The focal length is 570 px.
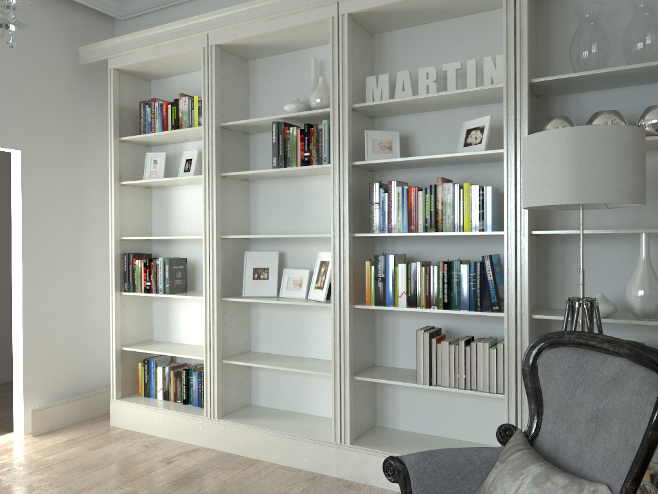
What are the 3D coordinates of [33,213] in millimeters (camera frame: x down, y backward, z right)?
(-237, -4081, -2119)

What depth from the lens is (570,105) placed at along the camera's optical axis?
298 centimetres

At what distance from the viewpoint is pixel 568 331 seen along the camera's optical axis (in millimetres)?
2036

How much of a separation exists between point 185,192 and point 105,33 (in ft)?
5.00

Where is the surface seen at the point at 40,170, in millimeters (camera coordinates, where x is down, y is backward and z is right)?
(-552, -4133, -2090)

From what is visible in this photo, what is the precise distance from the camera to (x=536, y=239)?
3.05 meters

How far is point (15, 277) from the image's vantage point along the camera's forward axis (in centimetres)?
405

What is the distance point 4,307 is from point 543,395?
17.2 feet

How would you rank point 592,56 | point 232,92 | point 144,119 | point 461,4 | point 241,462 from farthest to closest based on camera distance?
1. point 144,119
2. point 232,92
3. point 241,462
4. point 461,4
5. point 592,56

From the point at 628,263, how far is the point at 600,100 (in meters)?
0.84

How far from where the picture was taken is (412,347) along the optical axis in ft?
11.3

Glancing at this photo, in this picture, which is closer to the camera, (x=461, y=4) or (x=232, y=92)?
(x=461, y=4)

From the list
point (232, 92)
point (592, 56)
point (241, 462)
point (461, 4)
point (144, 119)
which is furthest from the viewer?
point (144, 119)

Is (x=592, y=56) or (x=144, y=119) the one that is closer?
(x=592, y=56)

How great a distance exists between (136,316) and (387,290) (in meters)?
2.19

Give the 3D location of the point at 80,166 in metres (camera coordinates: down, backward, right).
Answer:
(-0.62, -4.41, -1.93)

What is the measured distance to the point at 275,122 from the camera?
351 cm

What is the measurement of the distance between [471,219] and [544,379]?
1106mm

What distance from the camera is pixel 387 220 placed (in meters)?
3.18

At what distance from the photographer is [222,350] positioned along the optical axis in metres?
3.78

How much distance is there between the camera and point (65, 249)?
430cm

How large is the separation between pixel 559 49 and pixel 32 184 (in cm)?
355

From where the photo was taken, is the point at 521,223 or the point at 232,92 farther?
the point at 232,92
